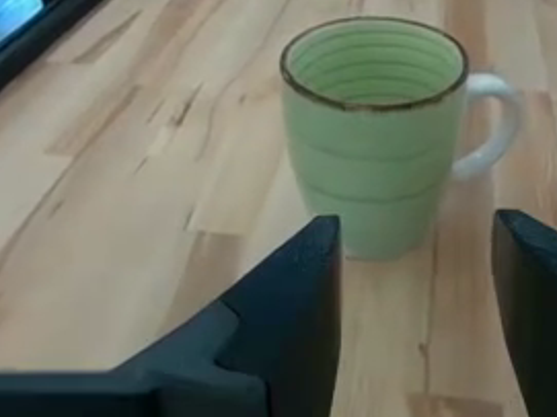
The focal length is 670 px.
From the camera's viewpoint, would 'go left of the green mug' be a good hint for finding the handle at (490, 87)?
No.

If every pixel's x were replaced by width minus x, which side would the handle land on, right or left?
Left.

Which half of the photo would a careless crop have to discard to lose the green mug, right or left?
Right.

